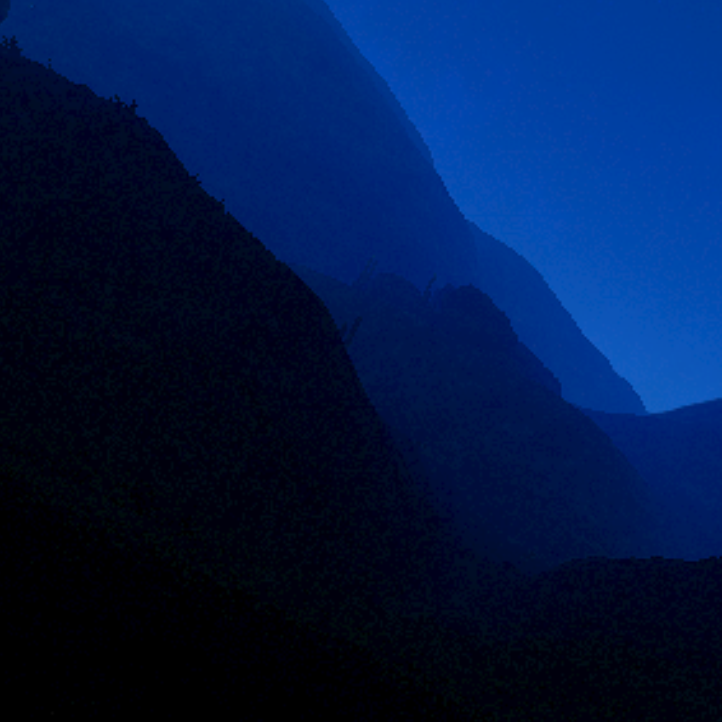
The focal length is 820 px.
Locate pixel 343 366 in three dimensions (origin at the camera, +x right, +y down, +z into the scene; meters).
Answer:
(-0.66, 0.34, 32.78)

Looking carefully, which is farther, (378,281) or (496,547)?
(378,281)

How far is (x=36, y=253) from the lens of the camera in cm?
2599

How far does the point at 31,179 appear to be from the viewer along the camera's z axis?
28.8m

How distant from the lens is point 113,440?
23080 millimetres

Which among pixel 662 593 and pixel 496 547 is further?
pixel 496 547

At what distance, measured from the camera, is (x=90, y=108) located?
1394 inches

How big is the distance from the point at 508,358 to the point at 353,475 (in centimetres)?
4291

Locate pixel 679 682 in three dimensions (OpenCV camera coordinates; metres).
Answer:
(8.63, 8.65, 20.56)

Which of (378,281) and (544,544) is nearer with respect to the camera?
(544,544)

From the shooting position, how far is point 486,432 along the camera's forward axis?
2370 inches

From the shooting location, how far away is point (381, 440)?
114ft

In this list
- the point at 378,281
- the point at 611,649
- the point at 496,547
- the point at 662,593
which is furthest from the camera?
the point at 378,281

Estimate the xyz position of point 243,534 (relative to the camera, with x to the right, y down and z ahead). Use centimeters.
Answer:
(-335, 501, 2308)

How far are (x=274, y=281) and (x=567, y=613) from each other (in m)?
16.1

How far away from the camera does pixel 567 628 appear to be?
83.6 ft

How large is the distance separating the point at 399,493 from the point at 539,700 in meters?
14.7

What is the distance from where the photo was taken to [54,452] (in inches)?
776

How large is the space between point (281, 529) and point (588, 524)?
3932 cm

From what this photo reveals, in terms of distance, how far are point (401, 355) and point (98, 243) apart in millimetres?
37967

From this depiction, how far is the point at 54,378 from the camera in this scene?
928 inches

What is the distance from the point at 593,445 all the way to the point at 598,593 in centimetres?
3633

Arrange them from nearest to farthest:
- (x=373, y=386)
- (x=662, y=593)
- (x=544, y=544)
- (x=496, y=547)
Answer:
(x=662, y=593) < (x=496, y=547) < (x=544, y=544) < (x=373, y=386)
